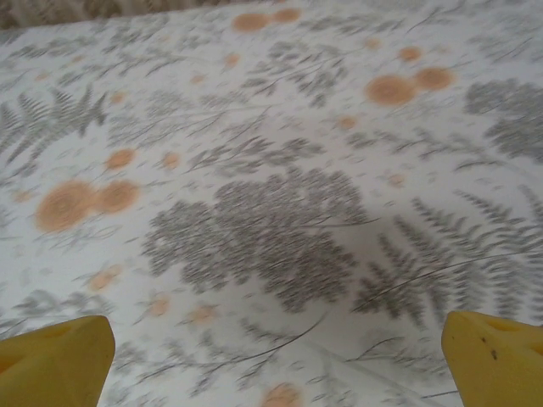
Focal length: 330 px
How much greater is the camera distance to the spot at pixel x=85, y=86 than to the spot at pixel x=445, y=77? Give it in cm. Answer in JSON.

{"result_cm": 4.7}

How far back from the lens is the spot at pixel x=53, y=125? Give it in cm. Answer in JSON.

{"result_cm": 30.8}

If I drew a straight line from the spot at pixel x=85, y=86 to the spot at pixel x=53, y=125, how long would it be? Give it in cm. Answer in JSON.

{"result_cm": 5.4}

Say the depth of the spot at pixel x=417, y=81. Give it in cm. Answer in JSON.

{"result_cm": 28.8}

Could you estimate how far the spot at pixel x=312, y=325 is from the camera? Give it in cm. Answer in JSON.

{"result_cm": 19.1}

